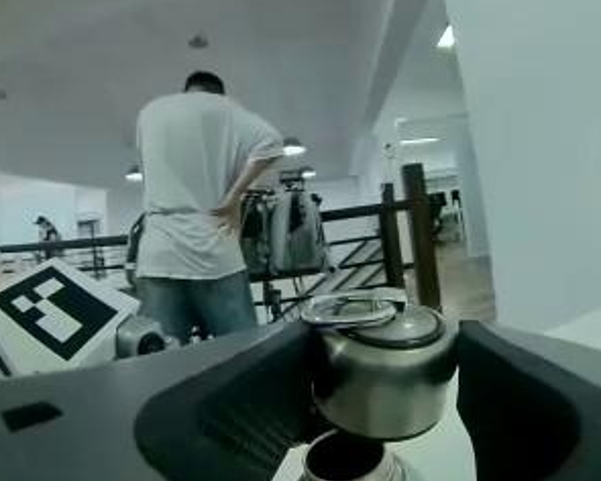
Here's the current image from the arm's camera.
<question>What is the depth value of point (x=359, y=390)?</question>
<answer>Approximately 10.2 cm.</answer>
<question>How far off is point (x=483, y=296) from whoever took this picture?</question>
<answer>The depth is 268.2 cm.</answer>
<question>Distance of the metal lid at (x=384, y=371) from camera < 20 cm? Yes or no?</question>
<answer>Yes</answer>
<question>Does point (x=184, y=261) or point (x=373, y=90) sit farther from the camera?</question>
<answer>That would be point (x=373, y=90).</answer>
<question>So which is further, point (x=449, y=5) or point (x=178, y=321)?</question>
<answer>Point (x=178, y=321) is farther.</answer>
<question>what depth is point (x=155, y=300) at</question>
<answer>Somewhere near 114.3 cm.</answer>
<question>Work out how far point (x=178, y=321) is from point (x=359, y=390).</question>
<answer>Estimated: 119.8 cm.</answer>
